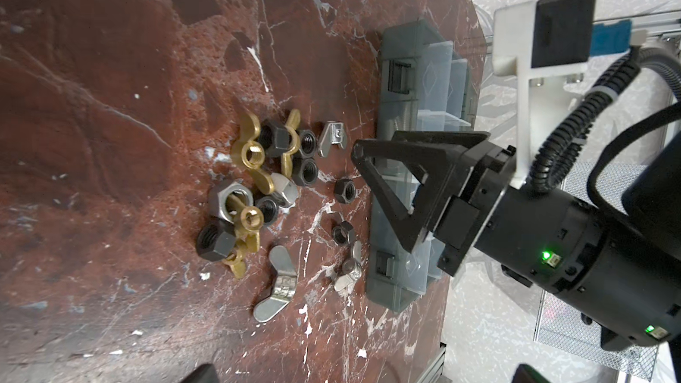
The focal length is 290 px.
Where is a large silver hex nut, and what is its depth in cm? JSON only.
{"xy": [285, 194], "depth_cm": 19.9}
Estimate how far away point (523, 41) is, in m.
0.149
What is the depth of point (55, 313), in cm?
12.8
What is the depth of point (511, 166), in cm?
16.9
